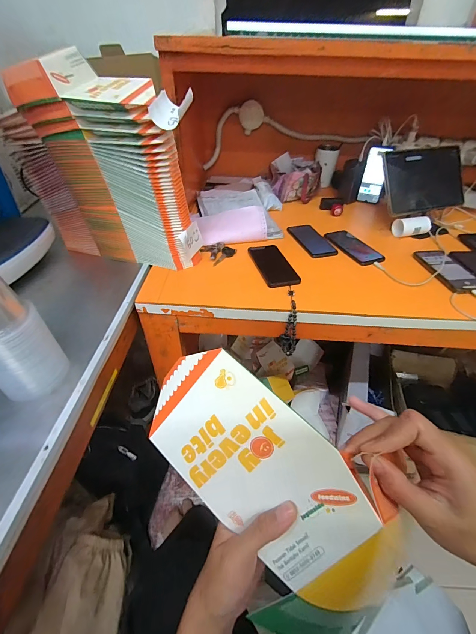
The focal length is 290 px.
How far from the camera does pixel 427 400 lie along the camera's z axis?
935 mm

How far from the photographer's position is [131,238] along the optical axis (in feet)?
2.10

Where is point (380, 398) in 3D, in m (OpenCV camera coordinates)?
(0.514, 0.294, 1.044)

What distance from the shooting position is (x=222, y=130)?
1.04 meters

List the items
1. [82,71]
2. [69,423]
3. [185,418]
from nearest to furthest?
[185,418] < [69,423] < [82,71]

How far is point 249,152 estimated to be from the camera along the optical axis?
1077 mm

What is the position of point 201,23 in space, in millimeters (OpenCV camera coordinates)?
(-108, -864, 850)

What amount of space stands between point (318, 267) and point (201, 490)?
565 mm

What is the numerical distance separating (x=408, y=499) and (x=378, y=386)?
3.369ft

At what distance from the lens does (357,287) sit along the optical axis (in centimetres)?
64.7

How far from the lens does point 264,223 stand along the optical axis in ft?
2.48

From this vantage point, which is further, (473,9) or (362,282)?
(473,9)

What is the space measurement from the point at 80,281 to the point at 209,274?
29.8 centimetres

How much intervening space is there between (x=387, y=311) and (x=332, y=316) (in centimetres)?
12.4

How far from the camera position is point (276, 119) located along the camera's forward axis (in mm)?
1030

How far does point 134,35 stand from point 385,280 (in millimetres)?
1082

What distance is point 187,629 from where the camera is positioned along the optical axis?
22.2cm

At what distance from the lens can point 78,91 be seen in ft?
1.51

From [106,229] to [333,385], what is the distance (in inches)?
43.70

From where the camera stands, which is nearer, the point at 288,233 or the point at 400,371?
the point at 288,233

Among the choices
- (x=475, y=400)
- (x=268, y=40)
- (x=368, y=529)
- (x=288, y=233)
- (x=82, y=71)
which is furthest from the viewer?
(x=475, y=400)

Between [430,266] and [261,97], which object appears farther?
[261,97]

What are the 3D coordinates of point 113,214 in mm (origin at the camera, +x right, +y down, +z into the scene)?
(-259, -214, 602)
